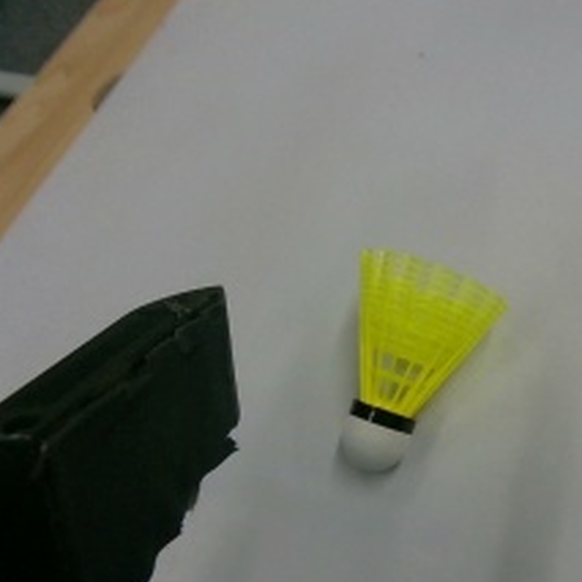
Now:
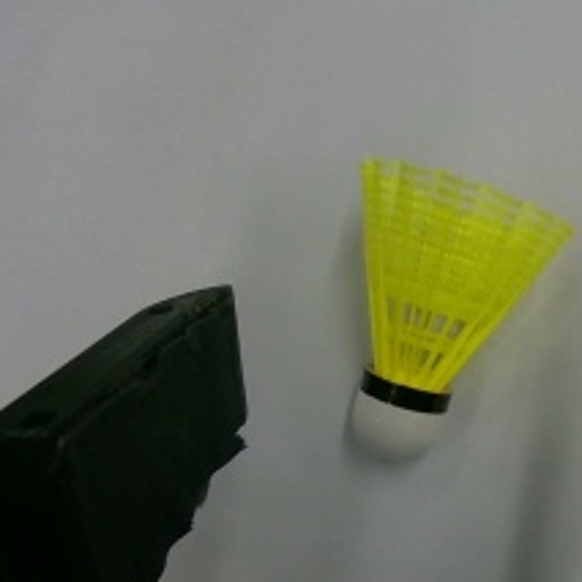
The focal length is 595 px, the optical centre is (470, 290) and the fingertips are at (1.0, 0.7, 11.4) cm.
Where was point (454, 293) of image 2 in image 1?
[417, 342]
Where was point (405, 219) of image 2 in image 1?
[385, 289]
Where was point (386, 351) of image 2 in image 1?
[369, 383]
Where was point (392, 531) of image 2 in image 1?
[366, 529]
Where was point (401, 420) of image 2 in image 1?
[378, 434]
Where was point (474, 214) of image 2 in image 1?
[429, 284]
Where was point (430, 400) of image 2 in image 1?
[400, 421]
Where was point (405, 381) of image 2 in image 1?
[381, 404]
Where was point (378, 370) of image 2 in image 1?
[362, 396]
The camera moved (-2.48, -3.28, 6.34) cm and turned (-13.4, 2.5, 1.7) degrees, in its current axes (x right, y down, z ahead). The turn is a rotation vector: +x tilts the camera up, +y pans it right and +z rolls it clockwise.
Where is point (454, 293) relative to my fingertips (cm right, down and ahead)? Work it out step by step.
Same point in image 1: (417, 342)
Lens distortion: small
Without the rotation = (417, 342) rotated by (13.4, -2.5, -1.7) degrees = (390, 204)
Shift in y = 204 − 293 = -89 px
Pixels from centre = 204 − 290 = -86 px
Depth = (focal length × move down − pixels from centre × move ahead) ÷ shift = (595 × (-3.28) − (-86) × 6.34) ÷ (-89) = (-1951.6 − (-545.24)) ÷ (-89) = -1406.36 ÷ (-89) = 15.8 cm
Right of the camera = (x − centre x) × depth ÷ focal length = (454 − 470) × 15.8 ÷ 595 = -0.4 cm
Down from the camera = (y − centre y) × depth ÷ focal length = (293 − 290) × 15.8 ÷ 595 = 0.1 cm
From the fingertips = (right, down, depth) − fingertips = (-0.4, 0.1, 15.8) − (1.0, 0.7, 11.4) = (-1.4, -0.6, 4.4) cm
Is that point where the fingertips would close? no
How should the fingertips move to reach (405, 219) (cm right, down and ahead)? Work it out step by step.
Same point in image 1: (385, 289)
Lens distortion: small
Without the rotation = (385, 289) rotated by (13.4, -2.5, -1.7) degrees = (353, 150)
Shift in y = 150 − 219 = -69 px
Pixels from centre = 150 − 290 = -140 px
Depth = (focal length × move down − pixels from centre × move ahead) ÷ shift = (595 × (-3.28) − (-140) × 6.34) ÷ (-69) = (-1951.6 − (-887.6)) ÷ (-69) = -1064 ÷ (-69) = 15.4 cm
Right of the camera = (x − centre x) × depth ÷ focal length = (405 − 470) × 15.4 ÷ 595 = -1.7 cm
Down from the camera = (y − centre y) × depth ÷ focal length = (219 − 290) × 15.4 ÷ 595 = -1.8 cm
From the fingertips = (right, down, depth) − fingertips = (-1.7, -1.8, 15.4) − (1.0, 0.7, 11.4) = (-2.7, -2.5, 4.0) cm
Is that point where the fingertips would close? no
